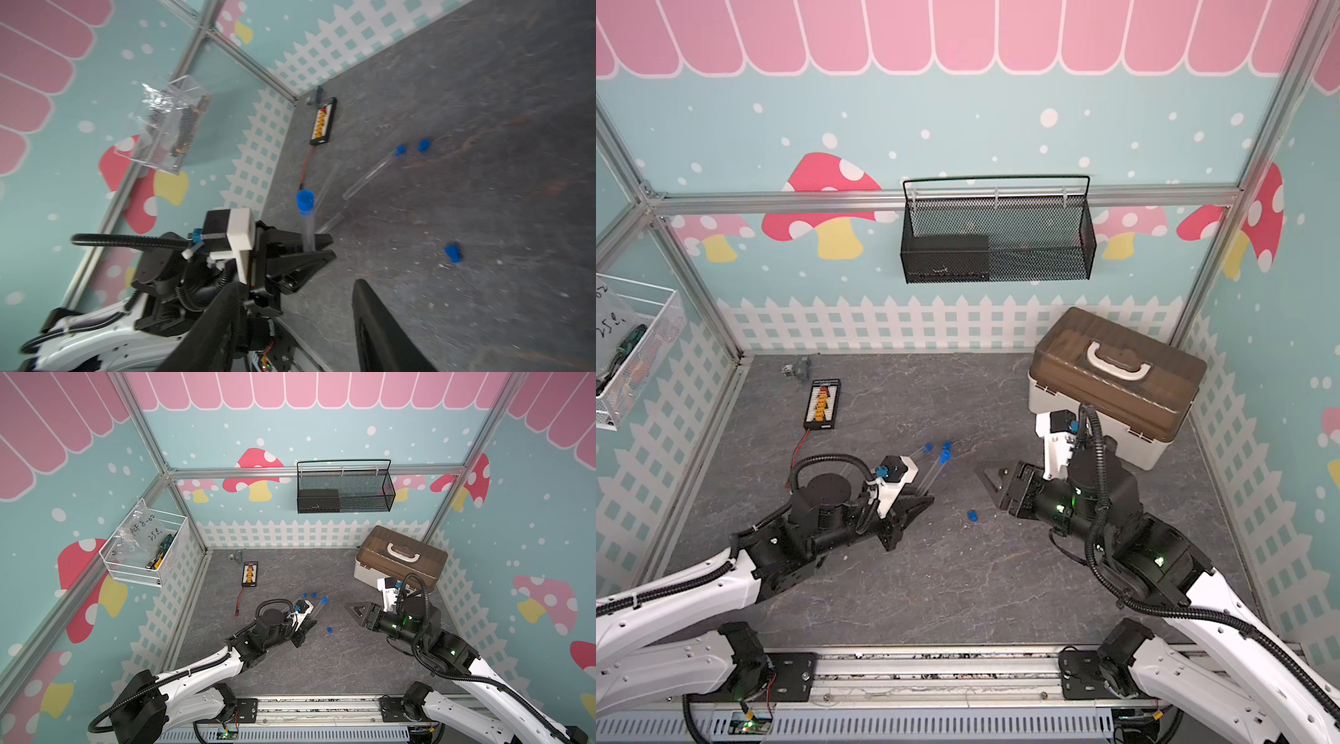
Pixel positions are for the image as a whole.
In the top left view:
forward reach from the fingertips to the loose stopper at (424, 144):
0.309 m
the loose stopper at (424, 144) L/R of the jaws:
right
